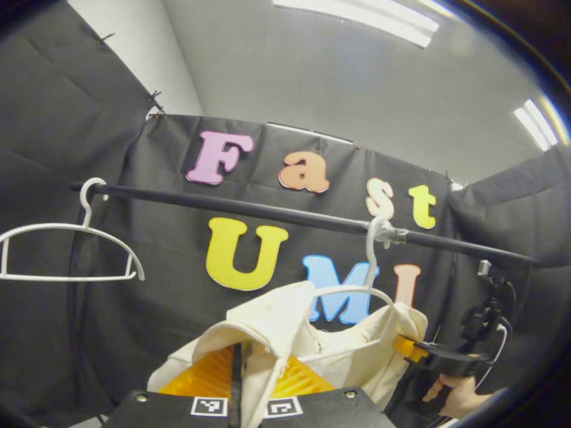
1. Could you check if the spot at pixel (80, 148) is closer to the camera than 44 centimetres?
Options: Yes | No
No
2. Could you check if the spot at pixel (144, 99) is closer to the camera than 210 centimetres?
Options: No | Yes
Yes
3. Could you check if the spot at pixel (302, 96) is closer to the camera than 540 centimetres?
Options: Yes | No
Yes
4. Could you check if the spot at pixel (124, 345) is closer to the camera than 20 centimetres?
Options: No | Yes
No
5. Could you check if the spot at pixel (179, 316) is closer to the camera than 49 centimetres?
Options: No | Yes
No
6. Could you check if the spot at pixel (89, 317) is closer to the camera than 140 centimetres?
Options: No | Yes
Yes
